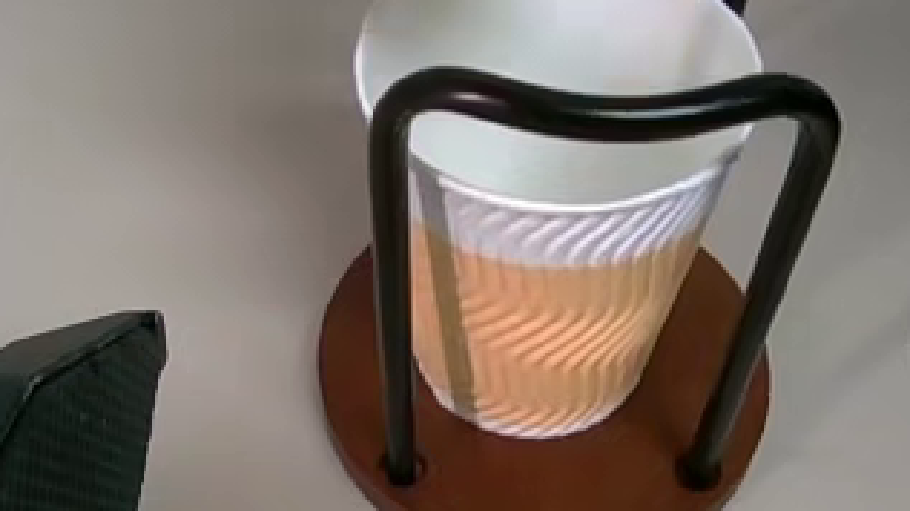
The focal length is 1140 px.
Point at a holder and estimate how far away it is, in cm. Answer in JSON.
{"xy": [601, 500], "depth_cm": 23.9}
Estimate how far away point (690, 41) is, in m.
0.214
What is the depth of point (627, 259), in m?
0.192
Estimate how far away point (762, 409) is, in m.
0.254
